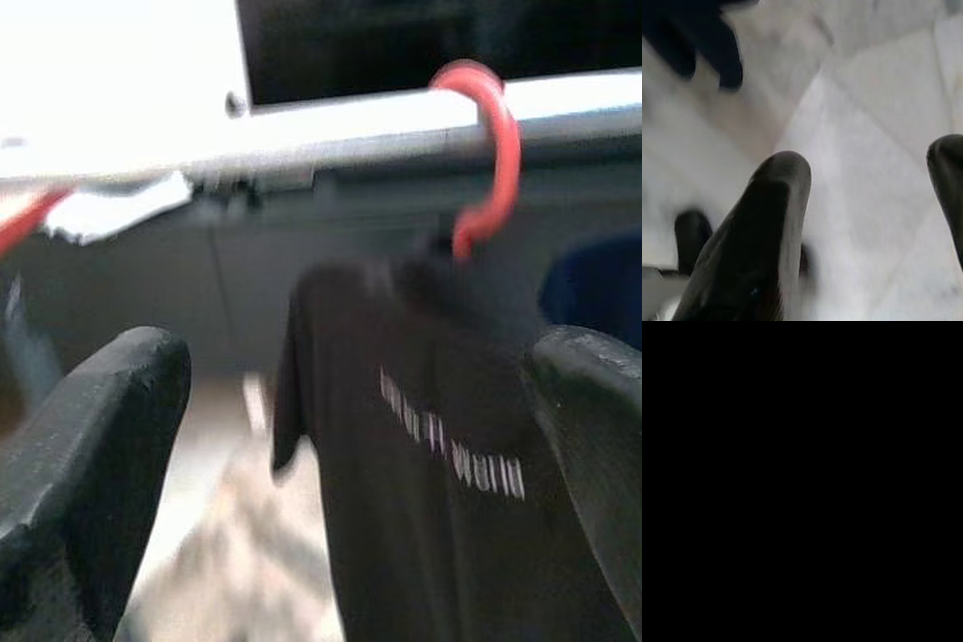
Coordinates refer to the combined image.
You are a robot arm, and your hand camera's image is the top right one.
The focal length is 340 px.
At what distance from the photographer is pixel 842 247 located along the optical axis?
2.069 feet

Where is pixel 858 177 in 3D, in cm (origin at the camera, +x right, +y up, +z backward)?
(10.8, -3.2, -64.4)

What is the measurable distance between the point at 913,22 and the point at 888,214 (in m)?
0.387

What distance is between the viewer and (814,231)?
63.5 centimetres

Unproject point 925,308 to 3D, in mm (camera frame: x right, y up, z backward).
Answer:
(229, -276, -616)

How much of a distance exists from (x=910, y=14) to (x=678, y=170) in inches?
21.76

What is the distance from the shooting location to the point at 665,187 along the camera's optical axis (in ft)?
2.139

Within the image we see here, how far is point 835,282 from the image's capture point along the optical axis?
0.625 meters

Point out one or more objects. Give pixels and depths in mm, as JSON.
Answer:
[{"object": "marble floor", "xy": [884, 94], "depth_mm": 658}]

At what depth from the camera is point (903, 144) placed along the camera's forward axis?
647 millimetres

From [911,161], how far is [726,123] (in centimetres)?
36.4

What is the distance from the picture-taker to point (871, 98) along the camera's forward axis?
658 mm

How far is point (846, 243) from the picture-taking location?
24.86 inches

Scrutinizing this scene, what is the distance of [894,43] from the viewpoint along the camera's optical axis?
66.8 centimetres

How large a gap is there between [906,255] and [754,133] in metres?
0.369
